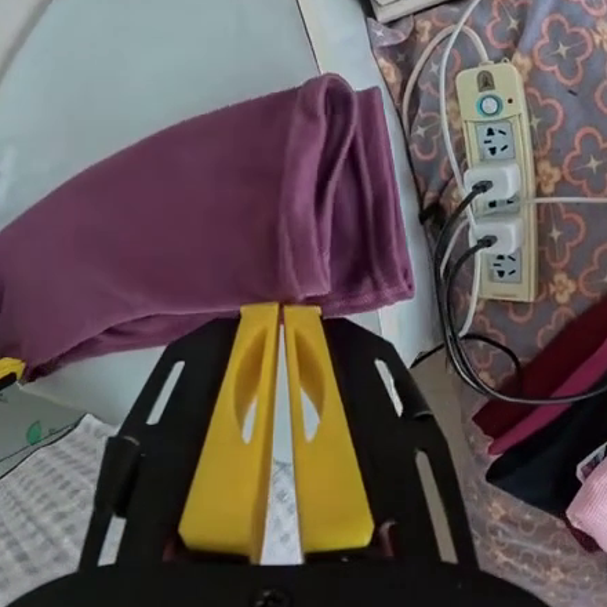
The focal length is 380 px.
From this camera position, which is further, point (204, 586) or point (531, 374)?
point (531, 374)

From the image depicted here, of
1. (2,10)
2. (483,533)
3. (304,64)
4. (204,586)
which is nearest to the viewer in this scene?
(204,586)

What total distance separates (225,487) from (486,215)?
13.45 inches

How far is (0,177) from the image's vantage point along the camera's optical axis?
49.4cm

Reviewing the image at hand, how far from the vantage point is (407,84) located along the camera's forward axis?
0.396 metres

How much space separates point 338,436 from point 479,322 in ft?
1.314

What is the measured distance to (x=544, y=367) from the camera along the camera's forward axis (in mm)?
368

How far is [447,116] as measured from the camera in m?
0.360

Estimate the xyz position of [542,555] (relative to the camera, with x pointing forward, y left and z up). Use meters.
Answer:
(0.444, -0.366, -0.373)

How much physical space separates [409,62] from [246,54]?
9.90 inches

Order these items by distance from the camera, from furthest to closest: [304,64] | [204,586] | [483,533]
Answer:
[483,533]
[304,64]
[204,586]

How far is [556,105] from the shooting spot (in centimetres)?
30.0

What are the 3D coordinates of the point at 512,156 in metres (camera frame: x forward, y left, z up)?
(0.324, -0.201, 0.138)

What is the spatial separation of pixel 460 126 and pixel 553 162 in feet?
0.332

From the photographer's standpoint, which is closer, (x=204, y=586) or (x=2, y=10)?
(x=204, y=586)

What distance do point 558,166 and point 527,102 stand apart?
2.71 inches

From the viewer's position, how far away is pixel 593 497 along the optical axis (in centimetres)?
21.7

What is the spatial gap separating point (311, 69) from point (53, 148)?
0.356 meters

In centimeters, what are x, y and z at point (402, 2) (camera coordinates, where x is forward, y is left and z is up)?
(35.0, -11.8, 33.8)

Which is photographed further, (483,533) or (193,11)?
(483,533)

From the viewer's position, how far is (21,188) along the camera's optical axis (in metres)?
0.457

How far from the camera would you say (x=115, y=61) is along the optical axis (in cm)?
29.1

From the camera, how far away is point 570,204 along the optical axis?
32.3 centimetres
